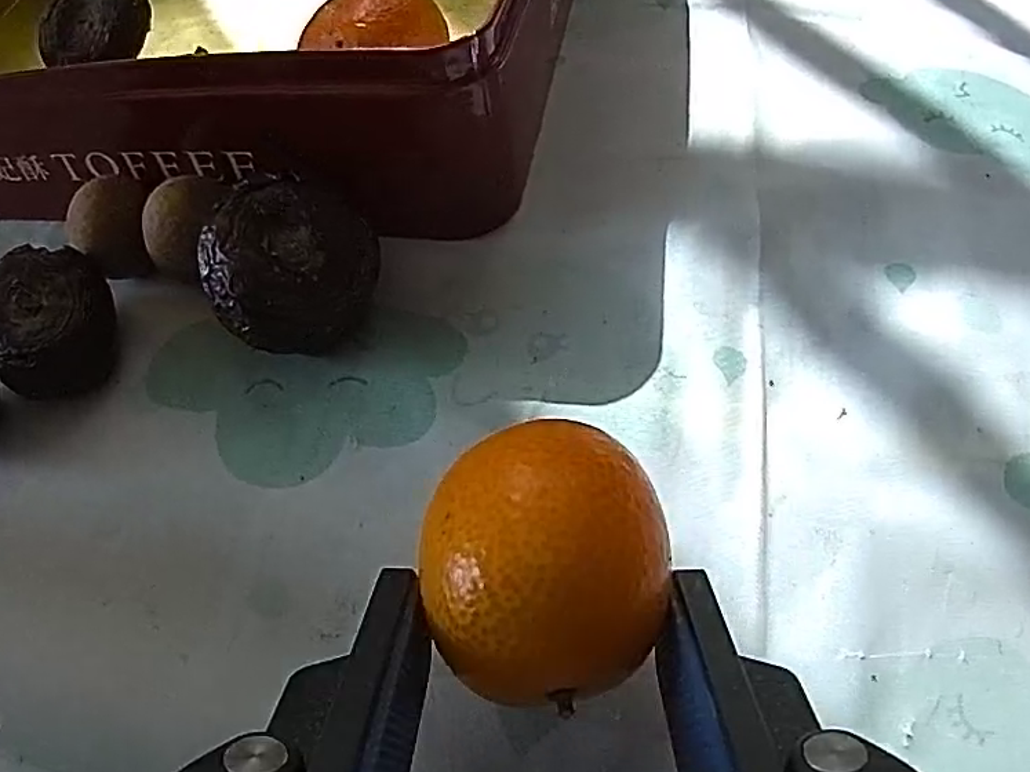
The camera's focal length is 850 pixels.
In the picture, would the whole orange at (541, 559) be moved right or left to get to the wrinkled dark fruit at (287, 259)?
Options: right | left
left
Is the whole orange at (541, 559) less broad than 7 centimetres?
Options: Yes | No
Yes
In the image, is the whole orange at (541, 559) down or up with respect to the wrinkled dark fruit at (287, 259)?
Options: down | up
down
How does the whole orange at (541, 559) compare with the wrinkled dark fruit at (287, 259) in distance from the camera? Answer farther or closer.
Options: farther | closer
closer
